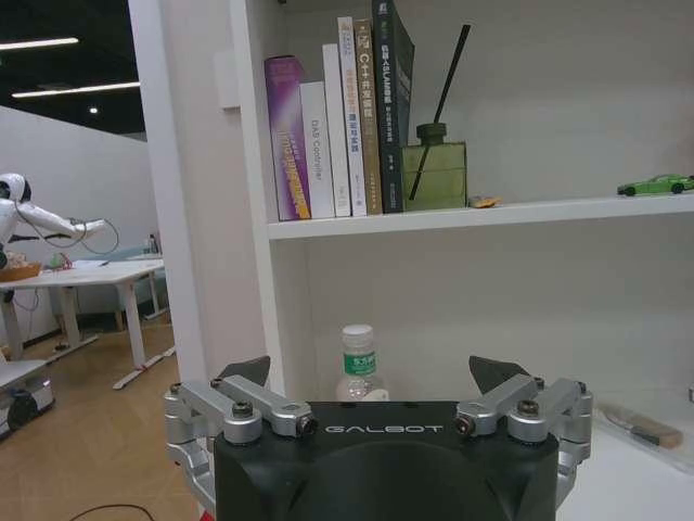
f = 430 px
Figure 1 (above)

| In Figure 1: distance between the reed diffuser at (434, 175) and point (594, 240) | 32.8 centimetres |
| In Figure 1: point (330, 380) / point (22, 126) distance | 418.1 centimetres |
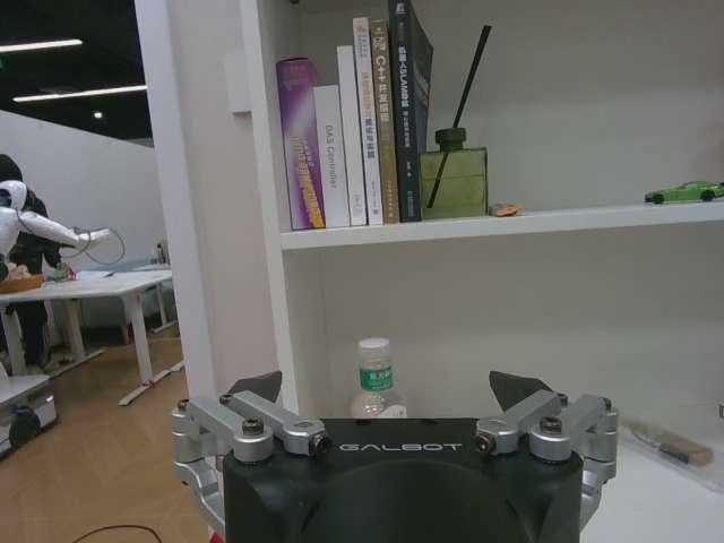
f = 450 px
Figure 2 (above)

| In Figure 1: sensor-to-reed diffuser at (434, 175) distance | 59.1 centimetres |
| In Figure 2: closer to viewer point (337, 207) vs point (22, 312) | point (337, 207) |
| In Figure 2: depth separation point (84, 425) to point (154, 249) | 206.9 centimetres |
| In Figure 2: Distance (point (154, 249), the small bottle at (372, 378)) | 464.0 centimetres |
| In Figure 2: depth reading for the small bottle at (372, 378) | 54.0 centimetres |
